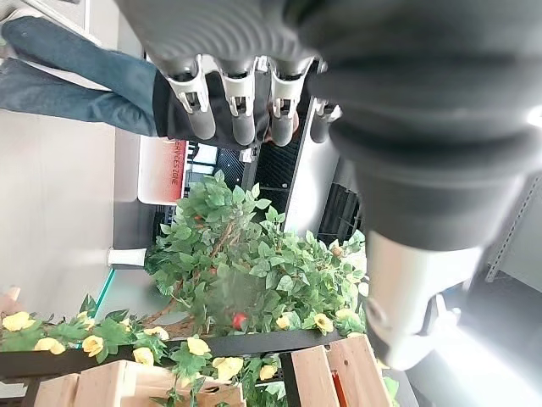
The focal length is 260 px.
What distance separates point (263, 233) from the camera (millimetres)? Around 1149mm.
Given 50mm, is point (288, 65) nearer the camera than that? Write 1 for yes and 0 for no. 0
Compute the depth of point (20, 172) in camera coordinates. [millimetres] Around 1068mm.
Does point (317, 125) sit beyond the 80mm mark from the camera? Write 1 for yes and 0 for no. 1
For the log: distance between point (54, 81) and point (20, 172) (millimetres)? Around 408mm.
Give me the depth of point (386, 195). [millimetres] Around 81mm.
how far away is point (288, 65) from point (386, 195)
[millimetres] Around 81mm.
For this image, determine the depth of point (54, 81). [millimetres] Around 942mm.
